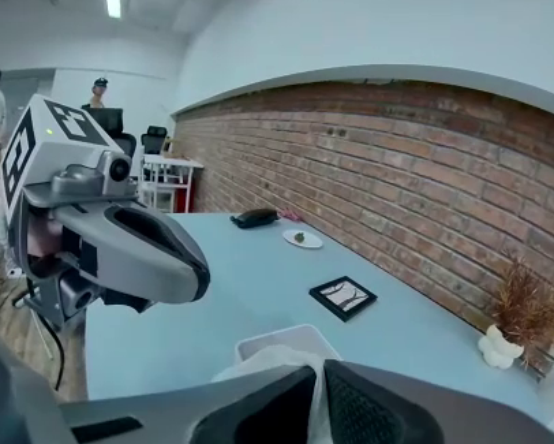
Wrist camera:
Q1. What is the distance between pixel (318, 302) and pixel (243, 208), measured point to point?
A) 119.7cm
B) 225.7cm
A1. A

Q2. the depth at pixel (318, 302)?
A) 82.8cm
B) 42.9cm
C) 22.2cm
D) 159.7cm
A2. B

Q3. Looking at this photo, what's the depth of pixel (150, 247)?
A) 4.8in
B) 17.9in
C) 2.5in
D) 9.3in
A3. A

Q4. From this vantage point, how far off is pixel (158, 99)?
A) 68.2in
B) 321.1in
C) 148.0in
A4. C

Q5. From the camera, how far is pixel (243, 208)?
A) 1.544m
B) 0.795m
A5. A

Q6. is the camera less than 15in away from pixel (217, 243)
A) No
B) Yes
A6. A

